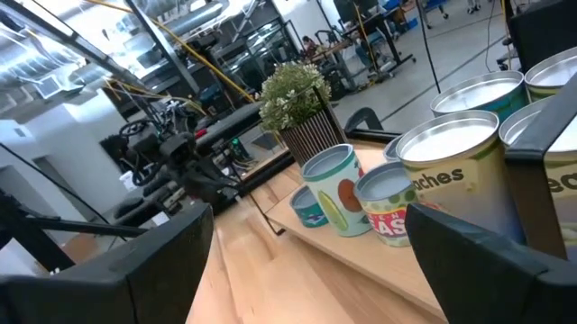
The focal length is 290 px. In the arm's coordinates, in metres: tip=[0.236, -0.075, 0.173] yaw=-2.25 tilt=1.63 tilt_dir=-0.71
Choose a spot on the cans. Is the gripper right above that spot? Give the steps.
Cans: at (385, 209)
Spot straight below the gripper: below the picture
Offset right in the picture ≈ 0.036 m
Offset up in the picture ≈ 0.141 m
Picture right, in the arm's axes = (cos(yaw), sin(yaw)) = (cos(-2.25), sin(-2.25)) = (-0.628, -0.778)
Picture up, in the arm's axes = (-sin(yaw), cos(yaw)) = (0.778, -0.628)
Move = offset right · picture right + offset up · picture up = 0.036 · (-0.628, -0.778) + 0.141 · (0.778, -0.628) = (0.087, -0.117) m
New position = tip + move = (0.236, -0.075) + (0.087, -0.117) = (0.323, -0.192) m
Distance to move = √(0.087² + (-0.117)²) = 0.146 m
Lined up (within 0.02 m)? 0.146 ≥ 0.02, so no
